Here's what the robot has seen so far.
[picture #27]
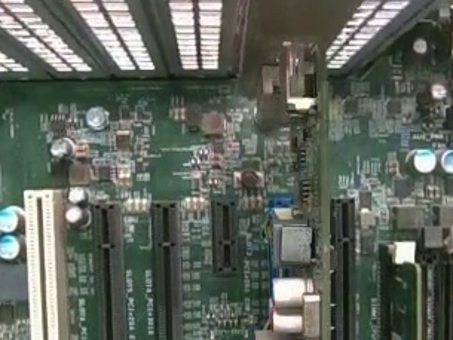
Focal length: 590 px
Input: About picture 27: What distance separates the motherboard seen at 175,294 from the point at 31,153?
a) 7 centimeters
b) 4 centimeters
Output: a) 7 centimeters
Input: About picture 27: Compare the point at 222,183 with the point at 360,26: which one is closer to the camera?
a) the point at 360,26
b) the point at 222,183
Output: a) the point at 360,26
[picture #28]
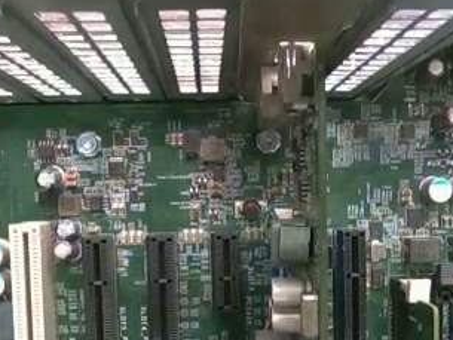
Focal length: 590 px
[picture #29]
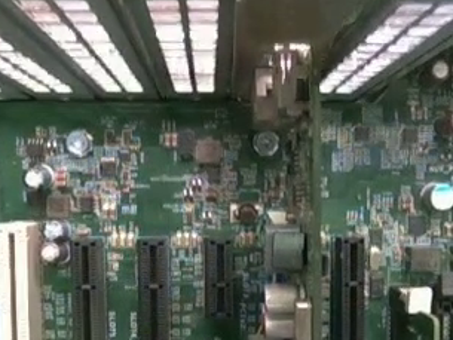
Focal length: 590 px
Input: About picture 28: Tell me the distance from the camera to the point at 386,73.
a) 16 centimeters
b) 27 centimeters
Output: a) 16 centimeters
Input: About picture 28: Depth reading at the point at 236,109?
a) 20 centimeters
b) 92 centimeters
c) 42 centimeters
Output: a) 20 centimeters
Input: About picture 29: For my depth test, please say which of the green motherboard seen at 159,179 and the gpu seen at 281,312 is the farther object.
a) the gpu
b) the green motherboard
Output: b) the green motherboard
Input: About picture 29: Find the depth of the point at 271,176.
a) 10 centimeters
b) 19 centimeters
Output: b) 19 centimeters
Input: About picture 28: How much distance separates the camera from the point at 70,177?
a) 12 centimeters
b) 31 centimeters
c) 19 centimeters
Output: c) 19 centimeters
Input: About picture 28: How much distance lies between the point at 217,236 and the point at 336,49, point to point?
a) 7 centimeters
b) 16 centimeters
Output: a) 7 centimeters
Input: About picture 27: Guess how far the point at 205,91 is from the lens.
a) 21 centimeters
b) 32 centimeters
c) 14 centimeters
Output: a) 21 centimeters
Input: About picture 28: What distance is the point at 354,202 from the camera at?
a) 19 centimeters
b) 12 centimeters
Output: a) 19 centimeters
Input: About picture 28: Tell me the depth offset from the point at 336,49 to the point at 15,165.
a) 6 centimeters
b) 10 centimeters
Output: a) 6 centimeters
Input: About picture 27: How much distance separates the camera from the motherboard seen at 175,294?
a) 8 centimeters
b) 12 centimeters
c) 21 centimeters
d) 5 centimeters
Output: c) 21 centimeters
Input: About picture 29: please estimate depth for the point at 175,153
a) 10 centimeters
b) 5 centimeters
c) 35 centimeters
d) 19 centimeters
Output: d) 19 centimeters
